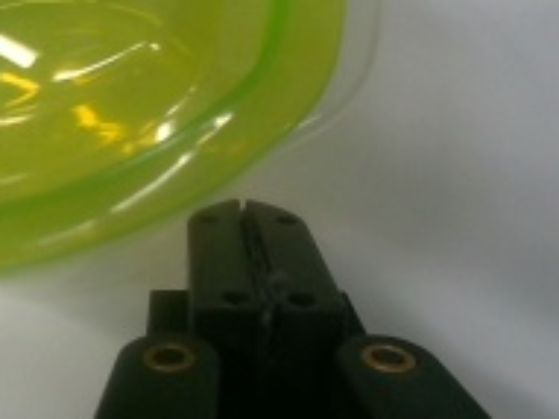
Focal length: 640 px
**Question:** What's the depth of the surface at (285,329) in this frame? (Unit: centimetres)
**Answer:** I'd estimate 7.6cm.

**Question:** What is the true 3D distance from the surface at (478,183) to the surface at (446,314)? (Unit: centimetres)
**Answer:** roughly 2.9cm

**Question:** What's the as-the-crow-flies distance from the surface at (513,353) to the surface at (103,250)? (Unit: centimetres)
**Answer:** About 7.7cm.

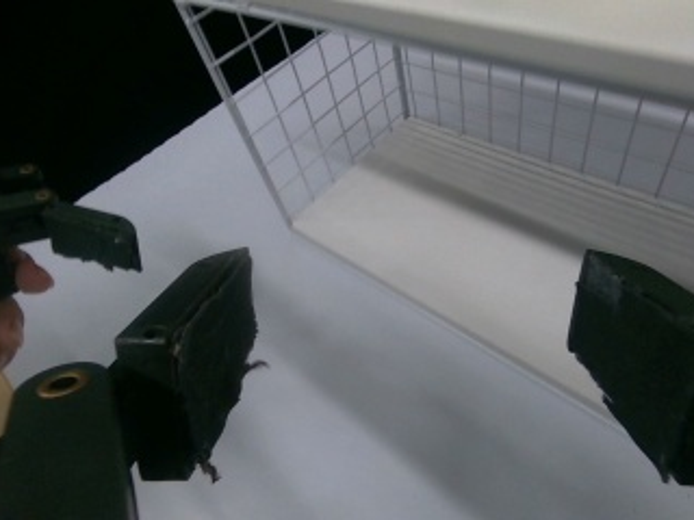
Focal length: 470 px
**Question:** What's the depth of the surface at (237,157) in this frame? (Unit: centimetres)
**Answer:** I'd estimate 46.7cm.

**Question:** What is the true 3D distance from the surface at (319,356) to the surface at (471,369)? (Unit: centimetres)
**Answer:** roughly 9.7cm

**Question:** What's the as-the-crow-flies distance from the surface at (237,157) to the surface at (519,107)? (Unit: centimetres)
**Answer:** About 26.7cm.

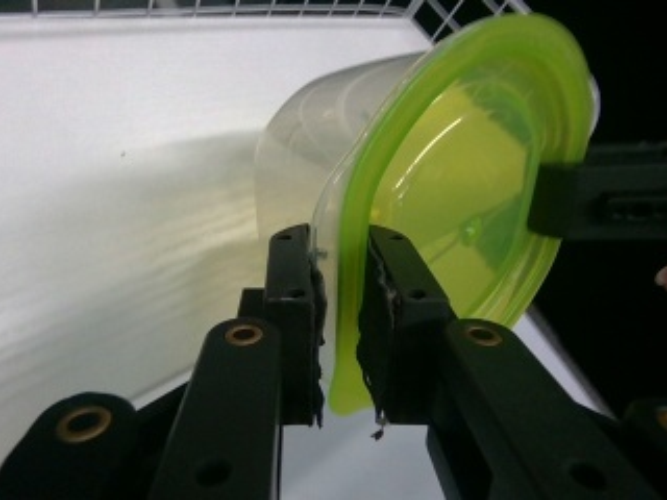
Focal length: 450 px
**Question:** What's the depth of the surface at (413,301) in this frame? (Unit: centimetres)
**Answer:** I'd estimate 7.8cm.

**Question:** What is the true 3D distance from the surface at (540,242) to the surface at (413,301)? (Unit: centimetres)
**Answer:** roughly 10.7cm

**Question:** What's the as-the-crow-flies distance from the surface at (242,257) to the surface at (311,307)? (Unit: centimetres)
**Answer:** About 31.4cm.

